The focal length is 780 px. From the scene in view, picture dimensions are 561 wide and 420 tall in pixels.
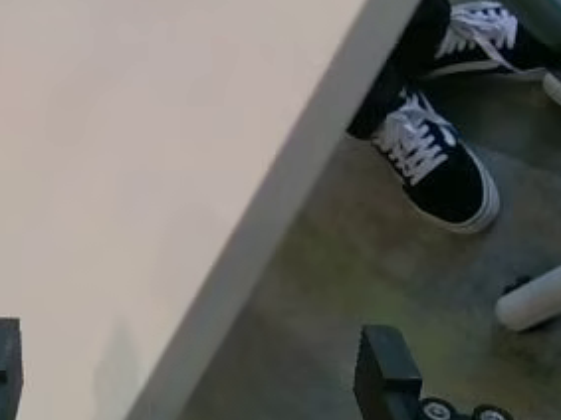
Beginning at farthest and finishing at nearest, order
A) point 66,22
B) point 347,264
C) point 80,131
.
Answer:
point 347,264 → point 66,22 → point 80,131

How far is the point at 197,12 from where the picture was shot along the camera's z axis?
0.774ft

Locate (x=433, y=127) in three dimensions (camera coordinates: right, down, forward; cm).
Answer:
(19.7, -11.0, 107.1)

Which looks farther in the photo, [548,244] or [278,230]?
[548,244]

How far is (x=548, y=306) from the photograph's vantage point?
0.898m

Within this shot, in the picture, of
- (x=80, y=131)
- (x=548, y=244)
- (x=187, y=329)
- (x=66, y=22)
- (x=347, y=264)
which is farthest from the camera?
(x=347, y=264)

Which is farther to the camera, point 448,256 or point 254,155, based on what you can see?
point 448,256

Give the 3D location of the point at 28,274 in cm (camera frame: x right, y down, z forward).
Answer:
(-8.3, 2.2, 25.1)

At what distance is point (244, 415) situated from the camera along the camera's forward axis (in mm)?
1209

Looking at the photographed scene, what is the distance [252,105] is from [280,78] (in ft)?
0.034

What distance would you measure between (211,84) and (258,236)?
0.050 metres

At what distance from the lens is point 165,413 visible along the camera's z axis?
202mm

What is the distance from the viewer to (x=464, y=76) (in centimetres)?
112.2

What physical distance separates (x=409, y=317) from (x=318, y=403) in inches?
7.05

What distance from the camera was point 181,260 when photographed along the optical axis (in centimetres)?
20.0

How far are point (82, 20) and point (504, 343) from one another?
0.817m

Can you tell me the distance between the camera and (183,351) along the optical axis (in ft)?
0.646

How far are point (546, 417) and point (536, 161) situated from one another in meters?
0.309

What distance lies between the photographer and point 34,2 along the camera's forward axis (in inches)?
13.07

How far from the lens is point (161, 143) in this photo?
8.83 inches

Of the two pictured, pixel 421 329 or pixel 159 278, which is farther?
pixel 421 329

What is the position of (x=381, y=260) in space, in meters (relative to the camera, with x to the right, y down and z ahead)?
(0.137, 0.069, 1.145)

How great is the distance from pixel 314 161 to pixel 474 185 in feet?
2.858
